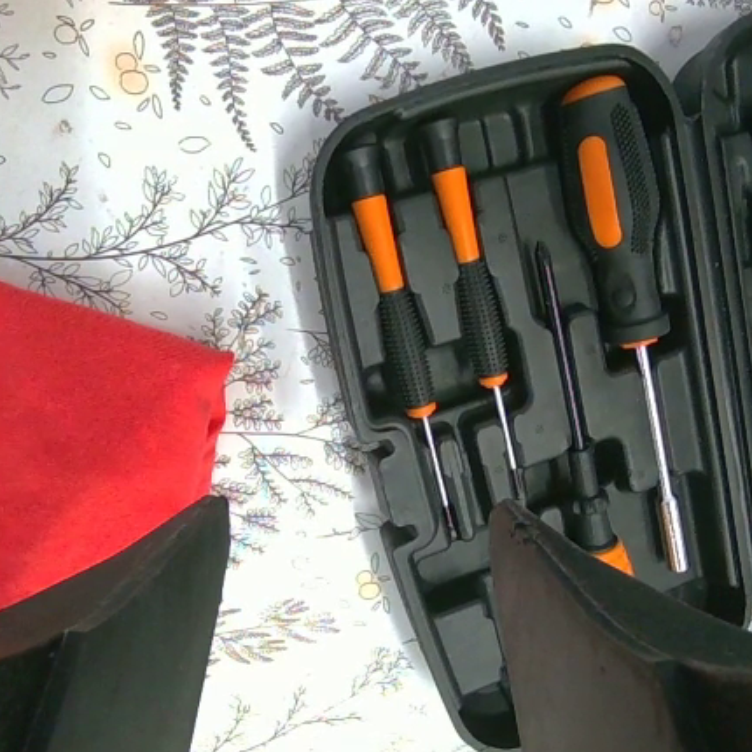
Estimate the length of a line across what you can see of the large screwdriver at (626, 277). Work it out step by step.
Actual span ~ 19.7 cm
Edge pixels: (593, 79), (675, 571)
Span in pixels = sqrt((675 - 593)**2 + (571 - 79)**2) = 499 px
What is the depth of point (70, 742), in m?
0.072
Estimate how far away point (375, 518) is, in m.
0.274
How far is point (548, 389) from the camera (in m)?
0.256
